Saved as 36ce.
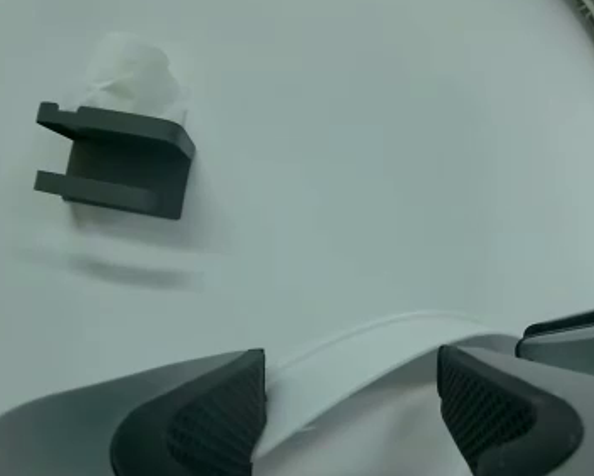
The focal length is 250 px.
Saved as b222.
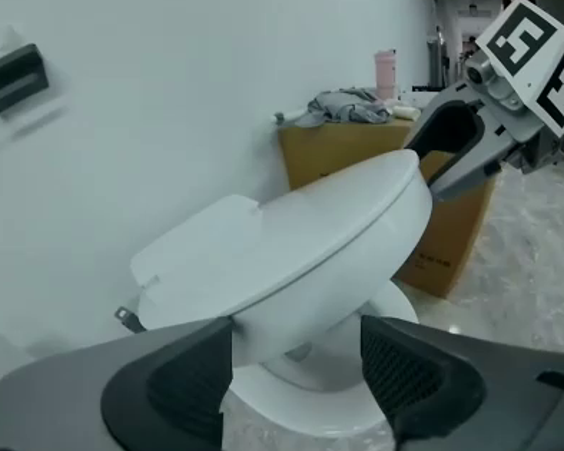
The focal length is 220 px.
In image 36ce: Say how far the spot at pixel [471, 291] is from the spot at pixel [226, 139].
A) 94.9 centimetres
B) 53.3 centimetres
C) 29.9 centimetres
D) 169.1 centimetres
B) 53.3 centimetres
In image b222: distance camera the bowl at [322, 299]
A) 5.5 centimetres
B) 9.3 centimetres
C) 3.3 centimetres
B) 9.3 centimetres
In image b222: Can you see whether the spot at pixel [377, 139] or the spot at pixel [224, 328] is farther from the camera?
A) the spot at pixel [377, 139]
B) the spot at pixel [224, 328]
A) the spot at pixel [377, 139]
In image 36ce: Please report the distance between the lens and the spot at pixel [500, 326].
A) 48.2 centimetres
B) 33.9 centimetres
A) 48.2 centimetres
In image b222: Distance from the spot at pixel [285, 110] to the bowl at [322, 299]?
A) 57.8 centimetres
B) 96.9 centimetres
B) 96.9 centimetres
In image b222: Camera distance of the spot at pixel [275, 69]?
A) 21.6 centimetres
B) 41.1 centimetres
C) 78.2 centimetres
C) 78.2 centimetres
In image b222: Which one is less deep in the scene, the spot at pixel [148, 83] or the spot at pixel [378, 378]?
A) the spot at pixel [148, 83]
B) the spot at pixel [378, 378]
B) the spot at pixel [378, 378]
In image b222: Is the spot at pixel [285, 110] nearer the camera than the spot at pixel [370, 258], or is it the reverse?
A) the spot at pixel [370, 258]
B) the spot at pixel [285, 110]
A) the spot at pixel [370, 258]
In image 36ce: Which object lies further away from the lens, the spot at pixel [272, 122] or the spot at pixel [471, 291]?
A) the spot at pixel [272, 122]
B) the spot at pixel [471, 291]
B) the spot at pixel [471, 291]
